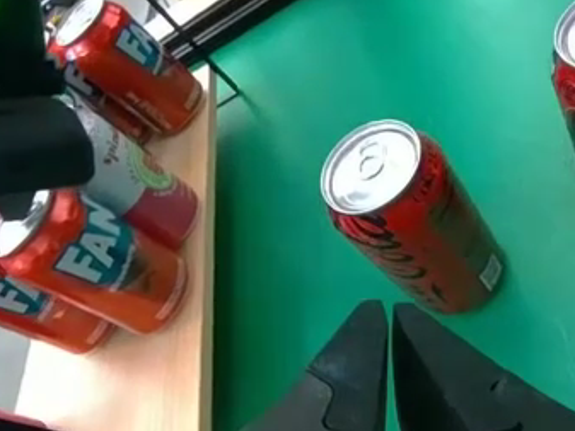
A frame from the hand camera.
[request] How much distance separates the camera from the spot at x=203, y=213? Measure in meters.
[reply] 0.449m.
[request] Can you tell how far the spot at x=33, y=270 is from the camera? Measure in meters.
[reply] 0.333m.
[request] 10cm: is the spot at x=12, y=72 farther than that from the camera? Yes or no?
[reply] Yes.
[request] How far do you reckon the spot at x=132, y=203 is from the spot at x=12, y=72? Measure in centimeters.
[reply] 14.5cm.
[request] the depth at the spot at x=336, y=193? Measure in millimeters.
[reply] 269mm.
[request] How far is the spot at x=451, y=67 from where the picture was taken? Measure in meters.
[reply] 0.443m.
